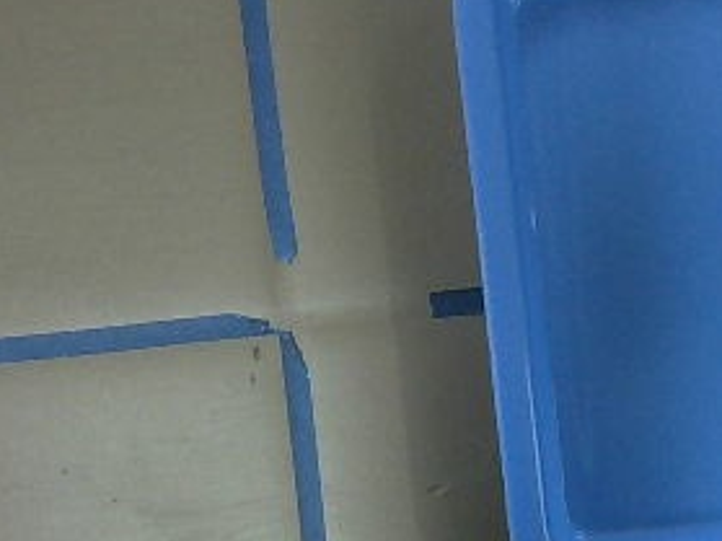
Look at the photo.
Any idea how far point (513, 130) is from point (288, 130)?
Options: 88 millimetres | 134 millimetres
88 millimetres
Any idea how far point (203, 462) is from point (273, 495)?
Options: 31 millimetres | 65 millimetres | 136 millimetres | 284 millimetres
31 millimetres
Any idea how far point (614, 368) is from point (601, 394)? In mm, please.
12 millimetres
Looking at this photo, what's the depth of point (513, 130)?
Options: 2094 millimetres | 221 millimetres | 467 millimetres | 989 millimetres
467 millimetres
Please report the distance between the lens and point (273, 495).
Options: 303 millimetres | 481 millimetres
481 millimetres
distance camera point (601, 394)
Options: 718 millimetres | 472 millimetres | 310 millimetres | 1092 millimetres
472 millimetres
